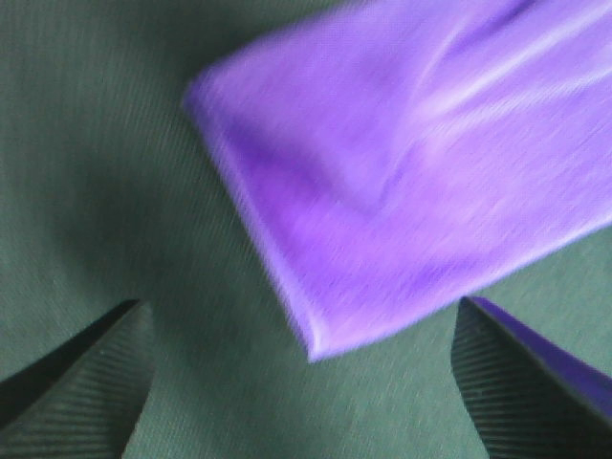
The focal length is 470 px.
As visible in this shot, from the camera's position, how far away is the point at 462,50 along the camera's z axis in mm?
180

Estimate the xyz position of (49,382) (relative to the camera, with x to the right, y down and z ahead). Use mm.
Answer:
(-42, 29, 79)

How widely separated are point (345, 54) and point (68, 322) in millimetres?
142

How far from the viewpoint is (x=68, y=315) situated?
0.578 ft

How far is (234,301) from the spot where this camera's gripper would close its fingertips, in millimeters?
73

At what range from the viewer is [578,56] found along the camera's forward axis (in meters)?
0.193

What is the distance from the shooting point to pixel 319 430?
0.204 metres

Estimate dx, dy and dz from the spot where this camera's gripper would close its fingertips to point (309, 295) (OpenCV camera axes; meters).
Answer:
(0.002, 0.003, 0.067)

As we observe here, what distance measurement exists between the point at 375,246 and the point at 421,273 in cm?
2.5

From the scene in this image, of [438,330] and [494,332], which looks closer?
[494,332]

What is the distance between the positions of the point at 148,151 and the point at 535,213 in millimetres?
161

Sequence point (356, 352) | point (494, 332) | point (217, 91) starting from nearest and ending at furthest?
point (494, 332)
point (217, 91)
point (356, 352)

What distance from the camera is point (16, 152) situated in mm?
166

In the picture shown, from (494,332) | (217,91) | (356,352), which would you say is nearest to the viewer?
(494,332)

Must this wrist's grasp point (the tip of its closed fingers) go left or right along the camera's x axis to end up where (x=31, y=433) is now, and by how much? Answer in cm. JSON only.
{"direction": "left", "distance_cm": 3.9}

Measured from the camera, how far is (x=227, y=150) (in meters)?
0.174

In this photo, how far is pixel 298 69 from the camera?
16.7 cm

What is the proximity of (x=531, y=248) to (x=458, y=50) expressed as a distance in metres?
0.091

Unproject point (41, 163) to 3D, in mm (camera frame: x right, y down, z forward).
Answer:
(-92, -16, 168)

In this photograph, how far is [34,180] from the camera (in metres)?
0.168

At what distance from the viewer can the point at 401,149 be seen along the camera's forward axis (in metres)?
0.180

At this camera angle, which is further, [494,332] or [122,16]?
[122,16]

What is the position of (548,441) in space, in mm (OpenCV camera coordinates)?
(41, 39, 81)

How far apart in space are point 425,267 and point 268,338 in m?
0.072

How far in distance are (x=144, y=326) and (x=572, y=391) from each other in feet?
0.291

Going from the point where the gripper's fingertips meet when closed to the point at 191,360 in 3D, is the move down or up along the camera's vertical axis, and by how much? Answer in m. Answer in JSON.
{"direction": "down", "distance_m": 0.029}
